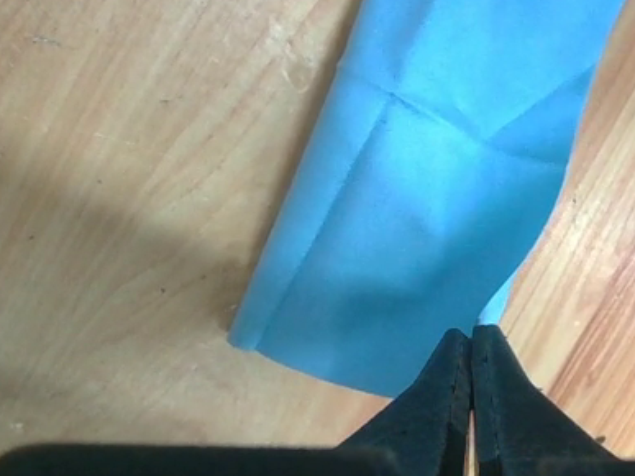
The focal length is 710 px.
Measured from the camera, point (33, 209) is 137 mm away.
distance from point (33, 209) to the wooden table at (15, 41) is roughly 28 mm
The distance between the lens and the wooden table at (15, 41) is 128 mm.
